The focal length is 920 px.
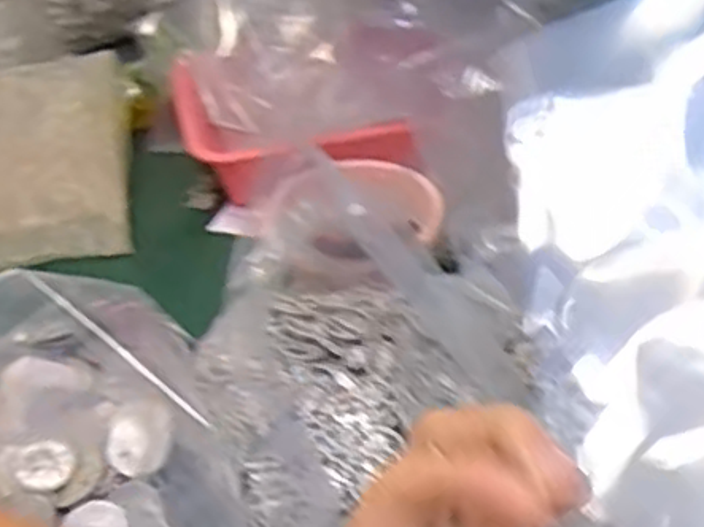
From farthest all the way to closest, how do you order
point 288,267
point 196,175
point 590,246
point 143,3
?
1. point 143,3
2. point 196,175
3. point 288,267
4. point 590,246

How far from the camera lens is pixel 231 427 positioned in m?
0.550

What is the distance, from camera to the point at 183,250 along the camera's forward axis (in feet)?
3.015

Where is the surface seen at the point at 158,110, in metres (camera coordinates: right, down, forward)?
(-0.206, -0.163, 1.024)

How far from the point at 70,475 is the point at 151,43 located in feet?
2.152

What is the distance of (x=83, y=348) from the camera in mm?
639

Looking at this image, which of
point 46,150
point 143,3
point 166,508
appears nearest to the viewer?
point 166,508

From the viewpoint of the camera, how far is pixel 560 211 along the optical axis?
0.951 ft

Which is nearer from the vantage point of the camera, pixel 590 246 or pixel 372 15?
pixel 590 246

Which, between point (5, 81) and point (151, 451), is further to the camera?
point (5, 81)

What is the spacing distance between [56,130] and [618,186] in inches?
28.13

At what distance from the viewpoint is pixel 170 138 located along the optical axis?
3.327 feet

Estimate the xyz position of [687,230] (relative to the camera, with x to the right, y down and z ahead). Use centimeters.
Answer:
(10.5, -1.0, 28.0)

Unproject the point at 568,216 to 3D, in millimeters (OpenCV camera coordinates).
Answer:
(69, -15, 289)

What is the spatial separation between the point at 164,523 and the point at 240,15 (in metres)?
0.523

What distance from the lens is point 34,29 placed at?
1129 mm

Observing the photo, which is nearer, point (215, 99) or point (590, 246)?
point (590, 246)

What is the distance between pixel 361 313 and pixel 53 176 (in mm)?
425

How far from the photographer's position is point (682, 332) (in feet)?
0.850

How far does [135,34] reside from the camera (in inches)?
43.63

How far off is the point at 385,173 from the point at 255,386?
0.984 feet

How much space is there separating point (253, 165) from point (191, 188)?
9.8cm

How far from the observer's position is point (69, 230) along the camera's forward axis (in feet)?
2.898
